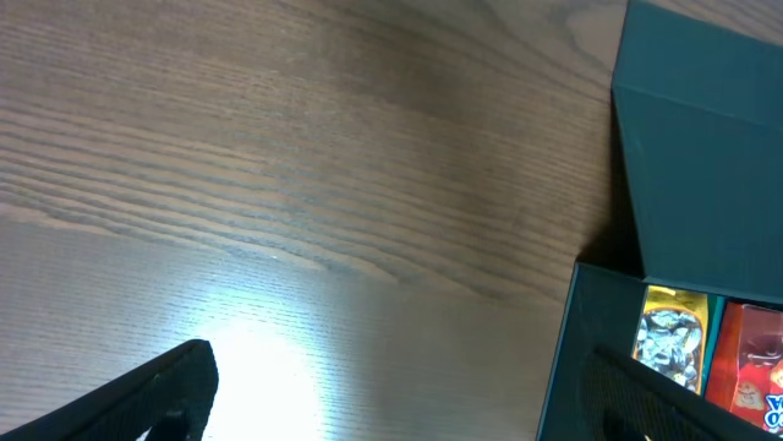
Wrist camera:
**The gripper should point straight at the lid at column 697, row 83. How far must it move in each in-plane direction?
A. 290 mm to the right, 25 mm up B. 290 mm to the left, 25 mm up C. 290 mm to the right, 25 mm down D. 290 mm to the left, 25 mm down**
A.

**Estimate how far the biscuit-stick box at column 746, row 373 sits to the left or right of the gripper tips.
A. 292 mm to the left B. 292 mm to the right**
B.

**How much more must the gripper move forward for its fingers to be level with the biscuit-stick box at column 746, row 373?
A. 114 mm B. 167 mm C. 245 mm**
B.

**I'd like to know the vertical offset, gripper frame, from my fingers' line to the biscuit-stick box at column 746, row 373.
A. 183 mm up B. 183 mm down**
B.

